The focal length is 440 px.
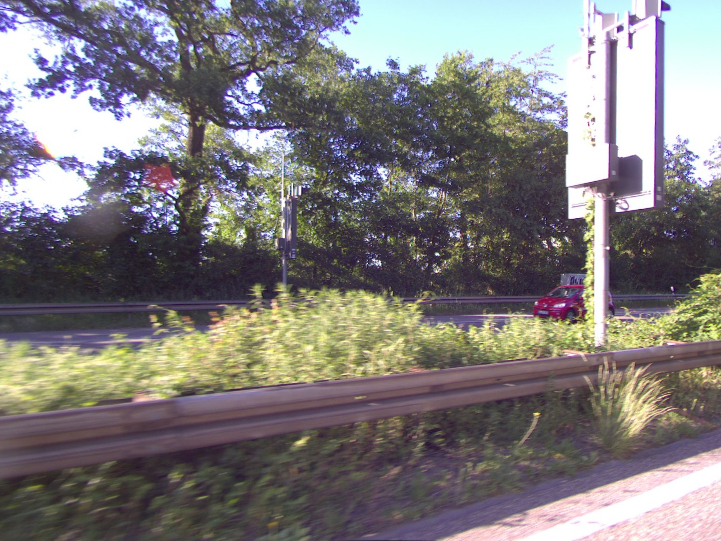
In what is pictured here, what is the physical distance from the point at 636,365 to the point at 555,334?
871 millimetres

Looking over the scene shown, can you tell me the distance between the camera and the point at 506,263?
26224 mm

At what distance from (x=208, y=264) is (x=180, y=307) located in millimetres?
3820

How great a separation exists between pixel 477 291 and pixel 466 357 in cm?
2145

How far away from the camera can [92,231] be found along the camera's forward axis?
17335 mm

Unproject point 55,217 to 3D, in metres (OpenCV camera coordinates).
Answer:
(-11.07, -1.86, 16.96)

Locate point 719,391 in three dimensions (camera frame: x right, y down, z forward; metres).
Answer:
(4.29, 1.38, 5.03)

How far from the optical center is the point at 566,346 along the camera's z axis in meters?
4.60

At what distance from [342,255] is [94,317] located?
35.7ft

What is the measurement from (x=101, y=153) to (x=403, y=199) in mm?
12643

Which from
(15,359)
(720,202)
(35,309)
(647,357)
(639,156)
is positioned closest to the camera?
(647,357)

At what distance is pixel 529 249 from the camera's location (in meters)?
29.3

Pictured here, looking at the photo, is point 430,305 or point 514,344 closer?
point 514,344

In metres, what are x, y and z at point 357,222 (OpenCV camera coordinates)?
(-0.12, -2.36, 22.81)

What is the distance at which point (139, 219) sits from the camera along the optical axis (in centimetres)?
1790

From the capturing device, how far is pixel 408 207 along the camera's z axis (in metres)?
26.9

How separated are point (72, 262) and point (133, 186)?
349 centimetres

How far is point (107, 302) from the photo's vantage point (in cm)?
1468

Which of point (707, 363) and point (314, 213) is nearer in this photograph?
point (707, 363)

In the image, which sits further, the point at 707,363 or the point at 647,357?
the point at 707,363

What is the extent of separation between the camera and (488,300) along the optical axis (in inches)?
866

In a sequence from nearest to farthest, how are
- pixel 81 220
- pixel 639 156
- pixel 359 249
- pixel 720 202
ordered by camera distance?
1. pixel 639 156
2. pixel 81 220
3. pixel 359 249
4. pixel 720 202

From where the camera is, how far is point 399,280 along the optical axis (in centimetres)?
2365
